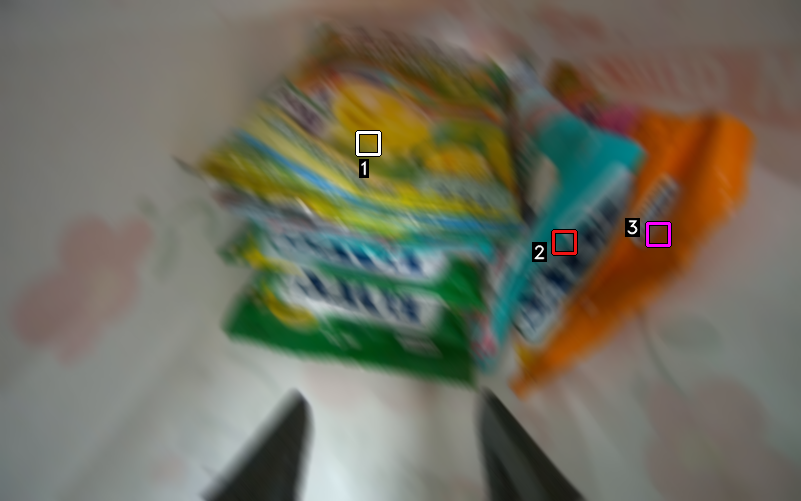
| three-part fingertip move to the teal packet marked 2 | right 6.8 cm; up 4.0 cm; forward 3.8 cm |
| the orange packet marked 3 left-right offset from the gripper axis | right 9.3 cm |
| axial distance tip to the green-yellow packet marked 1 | 8.0 cm |
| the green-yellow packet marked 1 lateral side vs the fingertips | left |
